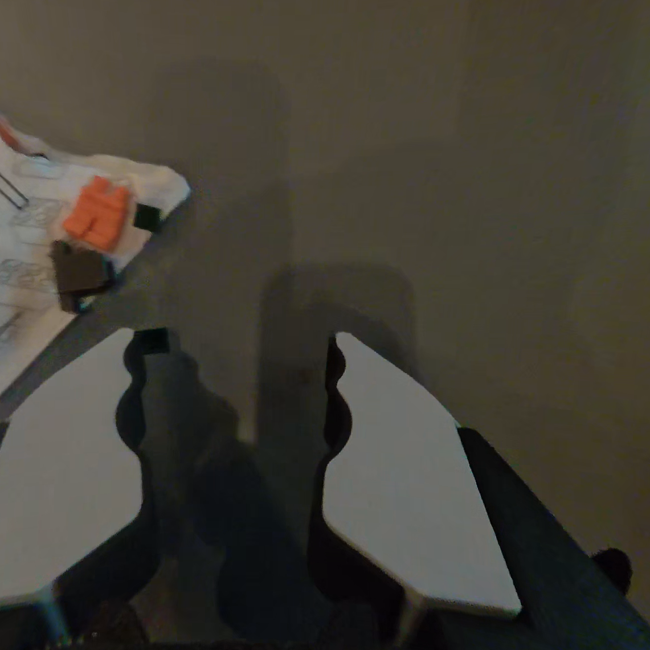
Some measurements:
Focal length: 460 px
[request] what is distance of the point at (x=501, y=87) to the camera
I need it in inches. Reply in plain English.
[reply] Roughly 6.9 inches from the viewpoint.
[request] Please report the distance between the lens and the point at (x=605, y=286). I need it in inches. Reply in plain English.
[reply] I'd say 6.4 inches.
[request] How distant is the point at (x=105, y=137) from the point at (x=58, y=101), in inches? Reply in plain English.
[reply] I get 0.9 inches.
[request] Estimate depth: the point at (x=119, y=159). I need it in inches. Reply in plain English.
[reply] 6.1 inches from the camera.
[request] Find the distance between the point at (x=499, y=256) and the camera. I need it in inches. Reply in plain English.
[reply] Its depth is about 6.4 inches.
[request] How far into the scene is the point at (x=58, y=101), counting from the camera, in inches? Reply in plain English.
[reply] It's 6.3 inches away.
